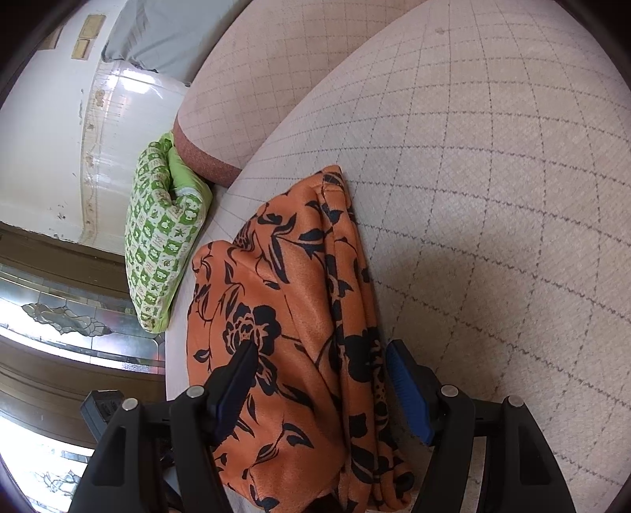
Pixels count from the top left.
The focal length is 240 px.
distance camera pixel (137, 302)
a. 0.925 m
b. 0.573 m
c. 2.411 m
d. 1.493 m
b. 0.573 m

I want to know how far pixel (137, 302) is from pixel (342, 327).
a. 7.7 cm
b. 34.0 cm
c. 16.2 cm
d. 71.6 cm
d. 71.6 cm

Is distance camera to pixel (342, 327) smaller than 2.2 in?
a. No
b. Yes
a. No

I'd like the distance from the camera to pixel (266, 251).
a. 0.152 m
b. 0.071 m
a. 0.152 m

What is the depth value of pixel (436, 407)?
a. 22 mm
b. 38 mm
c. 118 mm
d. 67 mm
d. 67 mm

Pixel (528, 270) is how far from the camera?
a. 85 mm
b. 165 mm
a. 85 mm

